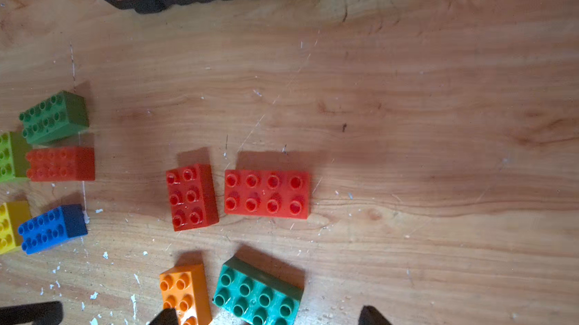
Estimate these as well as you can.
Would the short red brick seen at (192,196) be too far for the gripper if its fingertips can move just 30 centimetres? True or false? False.
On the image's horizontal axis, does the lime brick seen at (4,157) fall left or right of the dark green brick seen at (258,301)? left
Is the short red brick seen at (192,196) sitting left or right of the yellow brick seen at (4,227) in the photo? right
